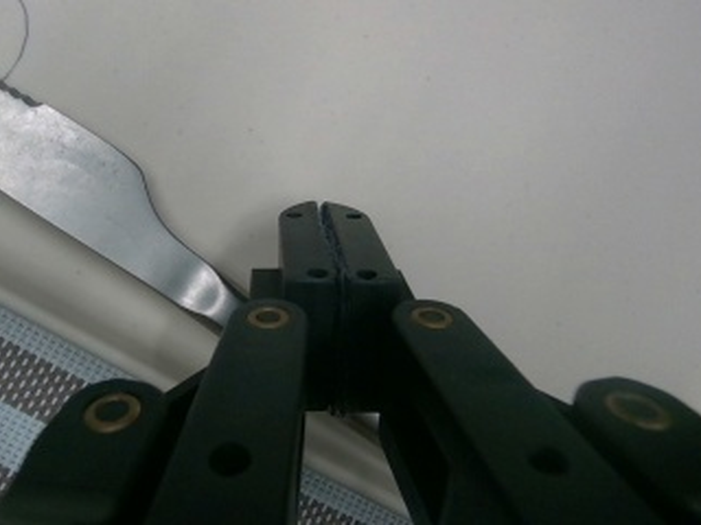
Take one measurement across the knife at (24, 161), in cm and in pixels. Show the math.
Actual size ≈ 2.0 cm
Opposite edges: (5, 190), (57, 112)
Size in the image = sqrt((57 - 5)^2 + (190 - 112)^2) = 94 px
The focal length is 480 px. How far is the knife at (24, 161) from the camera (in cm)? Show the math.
Depth = focal length * actual size / size in the image = 480 * 2.0 / 94 = 10.2 cm
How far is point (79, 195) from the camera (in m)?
0.104
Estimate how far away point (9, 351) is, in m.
0.102
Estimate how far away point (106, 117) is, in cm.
10.6
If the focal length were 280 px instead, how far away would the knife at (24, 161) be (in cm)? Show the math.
Depth = focal length * actual size / size in the image = 280 * 2.0 / 94 = 6.0 cm
